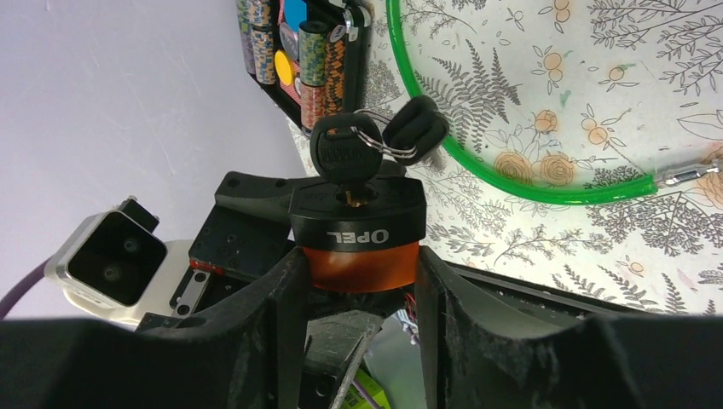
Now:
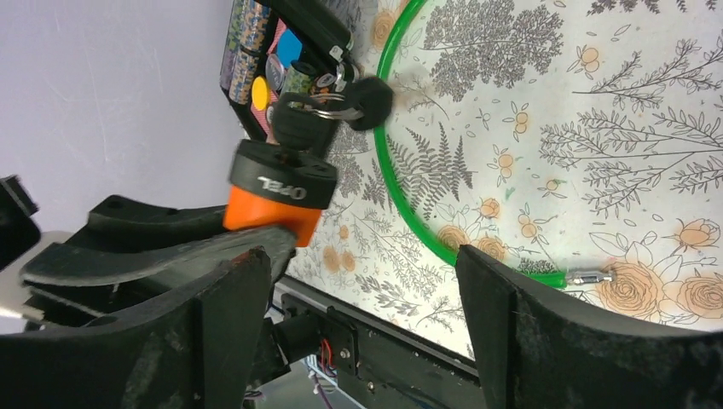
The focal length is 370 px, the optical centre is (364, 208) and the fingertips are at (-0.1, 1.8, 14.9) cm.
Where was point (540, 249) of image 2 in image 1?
[617, 154]
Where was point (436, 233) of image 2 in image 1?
[492, 165]
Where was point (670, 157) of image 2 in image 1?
out of view
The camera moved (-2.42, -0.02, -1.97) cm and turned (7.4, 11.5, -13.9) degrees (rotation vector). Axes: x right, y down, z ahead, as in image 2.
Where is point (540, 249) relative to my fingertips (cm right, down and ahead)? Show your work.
Match in image 1: (617, 154)
Lens distortion: small
With the camera's turn undone = (617, 154) rotated by (-7.4, -11.5, 13.9) degrees = (520, 252)
Disparity in x = 520 − 540 = -20 px
Pixels from centre = 520 − 364 = 156 px
Depth = (focal length × move right − pixels from centre × move ahead) ÷ disparity = (370 × (-2.42) − 156 × (-1.97)) ÷ (-20) = (-895.4 − (-307.32)) ÷ (-20) = -588.08 ÷ (-20) = 29.4 cm
Right of the camera = (x − centre x) × depth ÷ focal length = (540 − 364) × 29.4 ÷ 370 = 14.0 cm
Down from the camera = (y − centre y) × depth ÷ focal length = (249 − 208) × 29.4 ÷ 370 = 3.3 cm
Offset = (right, down, depth) − fingertips = (14.0, 3.3, 29.4) − (-0.1, 1.8, 14.9) = (14.1, 1.5, 14.5) cm
Would the fingertips close on that exact spot? no
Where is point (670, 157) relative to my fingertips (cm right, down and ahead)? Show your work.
Match in image 1: out of view, so can't triangulate
Depth ≈ 22.7 cm
Right of the camera ≈ 19.0 cm
Down from the camera ≈ -3.2 cm
Offset = (right, down, depth) − fingertips = (19.0, -3.2, 22.7) − (-0.1, 1.8, 14.9) = (19.1, -5.0, 7.8) cm
Would the fingertips close on that exact spot? no
